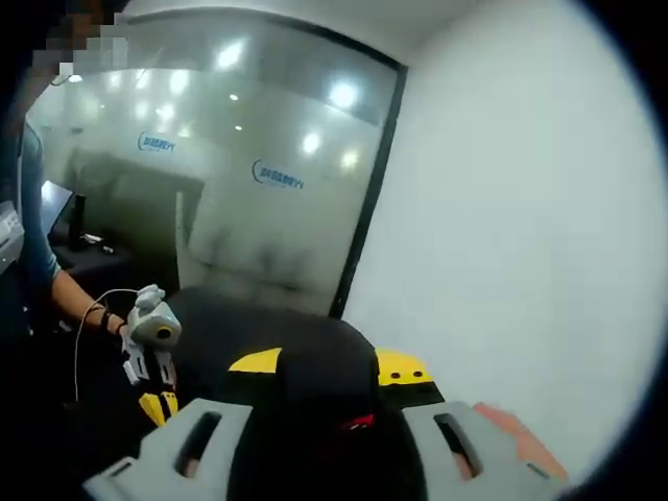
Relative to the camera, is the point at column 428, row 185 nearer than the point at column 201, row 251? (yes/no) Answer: Yes.
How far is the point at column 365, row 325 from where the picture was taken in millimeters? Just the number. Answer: 813
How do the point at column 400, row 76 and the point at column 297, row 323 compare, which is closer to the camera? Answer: point at column 297, row 323
